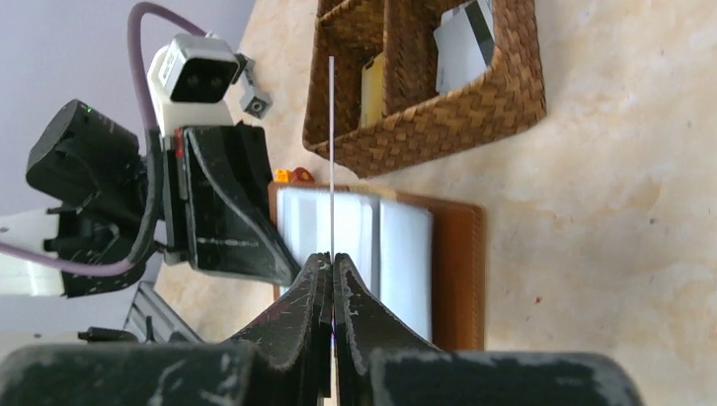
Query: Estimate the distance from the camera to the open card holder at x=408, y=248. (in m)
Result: 0.195
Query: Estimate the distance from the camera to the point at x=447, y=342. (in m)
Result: 0.186
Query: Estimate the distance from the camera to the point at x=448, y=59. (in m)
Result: 0.386
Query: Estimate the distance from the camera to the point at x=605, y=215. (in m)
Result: 0.274
